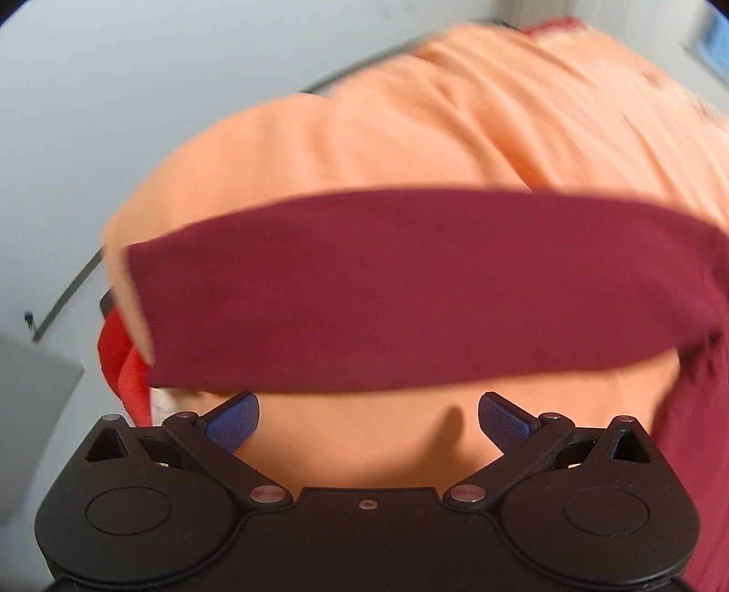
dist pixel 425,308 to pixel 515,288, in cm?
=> Between pixel 425,308 and pixel 515,288, the distance is 5.9 centimeters.
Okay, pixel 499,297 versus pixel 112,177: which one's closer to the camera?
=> Checking pixel 499,297 against pixel 112,177, the one with less depth is pixel 499,297.
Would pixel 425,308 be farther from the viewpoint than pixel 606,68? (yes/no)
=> No
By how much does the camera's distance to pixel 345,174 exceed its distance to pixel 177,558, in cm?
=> The extra depth of pixel 345,174 over pixel 177,558 is 17.4 centimeters.
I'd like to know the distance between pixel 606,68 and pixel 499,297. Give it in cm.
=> The direct distance between pixel 606,68 and pixel 499,297 works out to 44.7 centimeters.
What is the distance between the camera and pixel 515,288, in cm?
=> In camera coordinates, pixel 515,288 has a depth of 19.3 centimeters.
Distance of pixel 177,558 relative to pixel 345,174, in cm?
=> The distance of pixel 345,174 from pixel 177,558 is about 22.0 centimeters.
